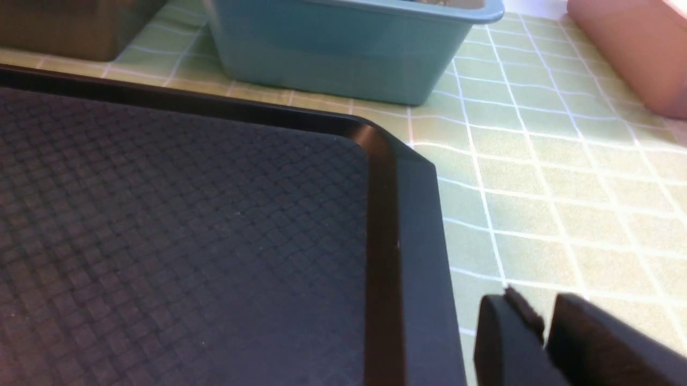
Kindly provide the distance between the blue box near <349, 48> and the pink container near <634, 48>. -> 296 mm
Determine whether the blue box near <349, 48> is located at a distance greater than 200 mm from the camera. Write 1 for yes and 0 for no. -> 1
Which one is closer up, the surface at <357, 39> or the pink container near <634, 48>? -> the surface at <357, 39>
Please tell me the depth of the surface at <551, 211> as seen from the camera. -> 335 mm
